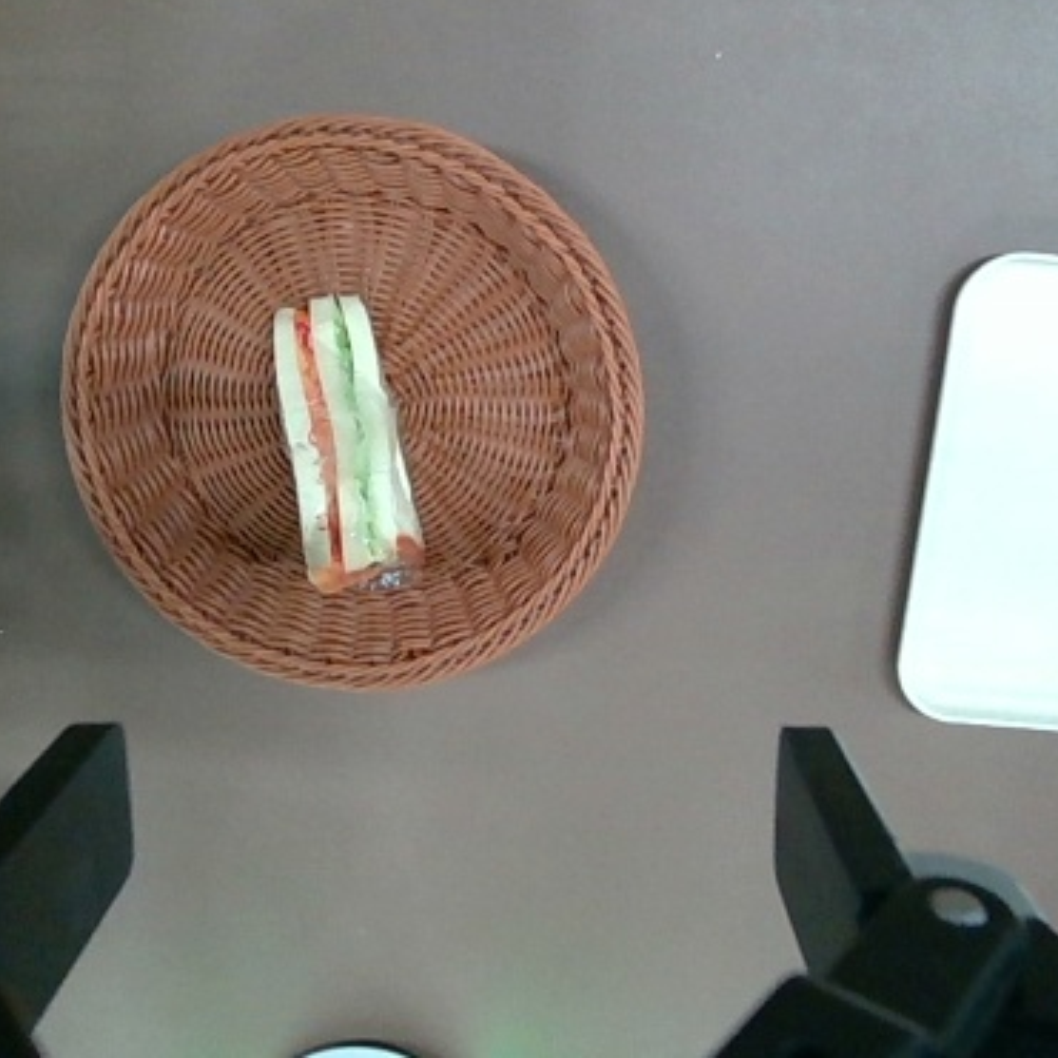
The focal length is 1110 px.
Input: Is the sandwich more likely than the brown wicker basket at 509,346 to fit entirely within the robot hand?
Output: yes
Input: To lose sight of the sandwich as quickly as possible by panning, which way should the camera go, left or right?
Output: right
